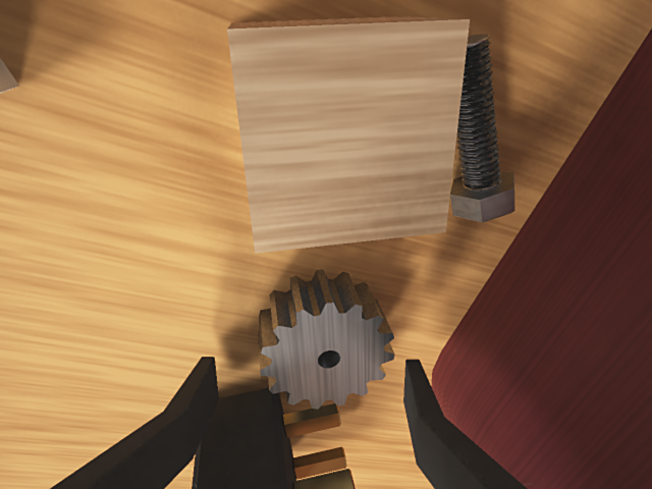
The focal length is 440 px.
(1) Is the gear located at (321, 334) more than 20 cm from where the picture was taken? Format: JSON
Solution: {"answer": false}
(2) depth of the cube located at (347, 126)
I need it in cm. Format: JSON
Solution: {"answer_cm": 7.3}
(3) Estimate, in the real 3D scene, the distance from the bolt located at (480, 143) to the cube located at (347, 126). I need it in cm. Format: JSON
Solution: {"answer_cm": 4.7}
